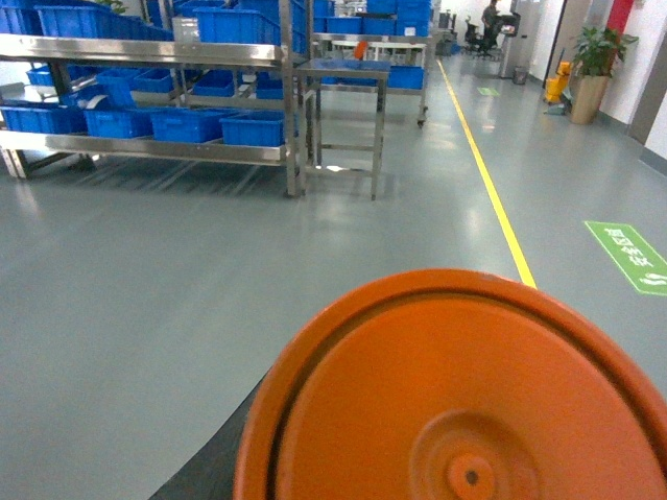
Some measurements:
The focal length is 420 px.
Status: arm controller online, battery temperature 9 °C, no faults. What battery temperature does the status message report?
9 °C
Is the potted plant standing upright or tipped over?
Standing upright
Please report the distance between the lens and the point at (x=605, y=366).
85 mm
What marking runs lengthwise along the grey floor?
A long, straight yellow line runs along the floor.
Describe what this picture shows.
A round orange object is close to the camera in a large indoor space with a grey floor, metal shelves of blue bins, a metal table and a potted plant.
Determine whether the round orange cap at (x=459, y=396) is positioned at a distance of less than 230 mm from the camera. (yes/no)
Yes
